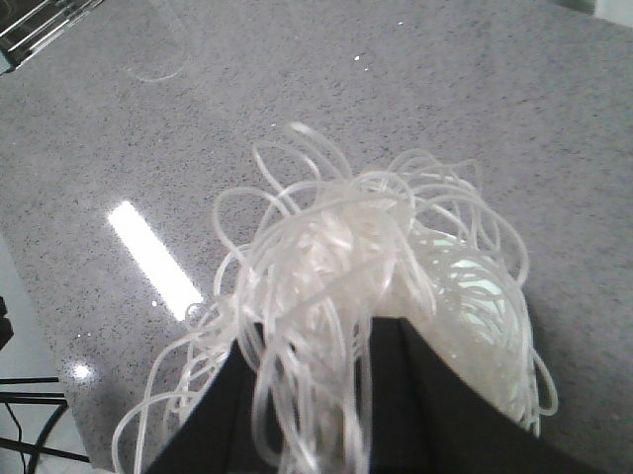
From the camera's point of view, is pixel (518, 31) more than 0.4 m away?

yes

